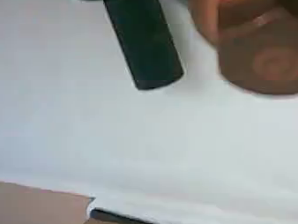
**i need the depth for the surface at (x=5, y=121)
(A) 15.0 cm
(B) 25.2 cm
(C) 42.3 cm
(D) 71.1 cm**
(B)

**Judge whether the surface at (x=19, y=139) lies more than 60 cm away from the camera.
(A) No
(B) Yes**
(A)

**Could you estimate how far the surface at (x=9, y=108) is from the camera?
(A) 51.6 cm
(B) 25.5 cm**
(B)

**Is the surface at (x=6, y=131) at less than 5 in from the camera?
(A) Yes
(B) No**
(B)

